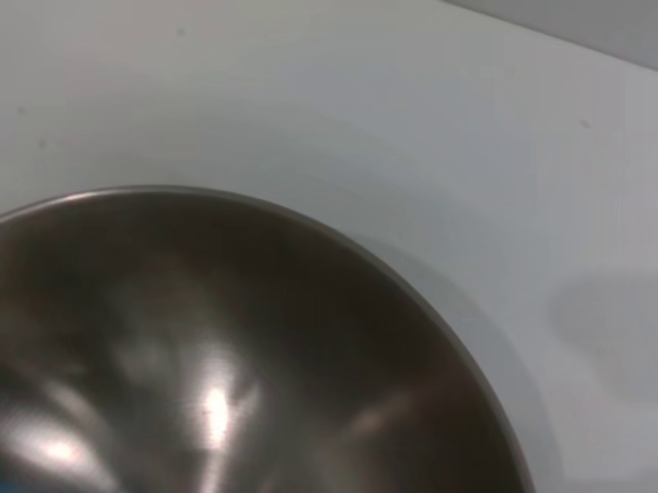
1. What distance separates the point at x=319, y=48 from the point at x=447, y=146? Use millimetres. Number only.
87
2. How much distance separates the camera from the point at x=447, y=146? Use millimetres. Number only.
307
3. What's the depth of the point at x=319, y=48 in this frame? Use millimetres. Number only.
329
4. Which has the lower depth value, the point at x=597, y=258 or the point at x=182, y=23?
point at x=597, y=258
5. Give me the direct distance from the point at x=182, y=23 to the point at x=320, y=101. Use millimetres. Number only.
89
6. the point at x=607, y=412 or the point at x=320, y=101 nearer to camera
point at x=607, y=412
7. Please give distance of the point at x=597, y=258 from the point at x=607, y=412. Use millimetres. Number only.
69
